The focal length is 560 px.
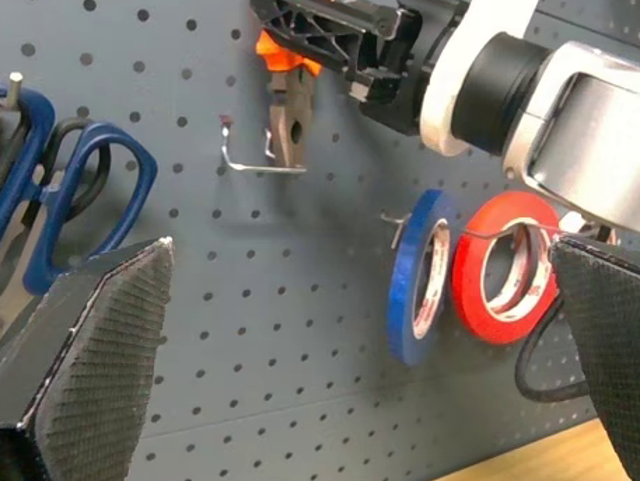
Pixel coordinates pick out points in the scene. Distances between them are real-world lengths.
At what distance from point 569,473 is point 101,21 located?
520 mm

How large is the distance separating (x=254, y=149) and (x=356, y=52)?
0.101m

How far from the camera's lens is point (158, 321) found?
0.101 metres

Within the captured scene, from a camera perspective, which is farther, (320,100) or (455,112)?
(320,100)

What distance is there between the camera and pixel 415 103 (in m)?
0.240

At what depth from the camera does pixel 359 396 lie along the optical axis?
0.423m

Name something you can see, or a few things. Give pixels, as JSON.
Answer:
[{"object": "wire hook", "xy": [261, 168]}]

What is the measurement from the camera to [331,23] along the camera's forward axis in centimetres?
23.4

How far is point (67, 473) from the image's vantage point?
0.215ft

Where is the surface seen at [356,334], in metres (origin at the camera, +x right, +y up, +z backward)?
(0.025, -0.067, -0.400)

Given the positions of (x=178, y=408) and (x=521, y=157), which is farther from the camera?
(x=178, y=408)

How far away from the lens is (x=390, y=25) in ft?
0.742

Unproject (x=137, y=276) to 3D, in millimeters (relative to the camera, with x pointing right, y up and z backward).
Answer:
(-29, -6, -88)

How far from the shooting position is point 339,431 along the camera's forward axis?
1.389 feet

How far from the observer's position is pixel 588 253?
0.315ft

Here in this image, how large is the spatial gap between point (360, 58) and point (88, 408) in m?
0.196

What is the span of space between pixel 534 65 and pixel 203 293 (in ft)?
0.698

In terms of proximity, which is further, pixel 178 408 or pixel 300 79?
pixel 178 408
